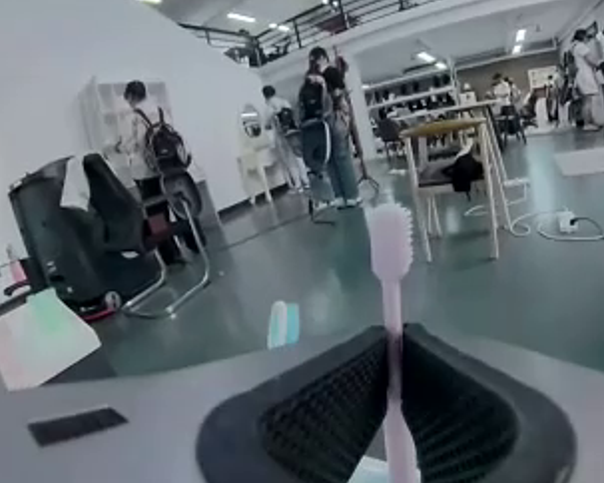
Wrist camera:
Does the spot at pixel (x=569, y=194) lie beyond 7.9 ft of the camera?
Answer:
nope
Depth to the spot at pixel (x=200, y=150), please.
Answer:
12.4 ft
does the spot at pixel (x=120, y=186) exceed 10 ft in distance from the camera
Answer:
nope
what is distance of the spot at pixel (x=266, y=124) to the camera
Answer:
15.6 ft
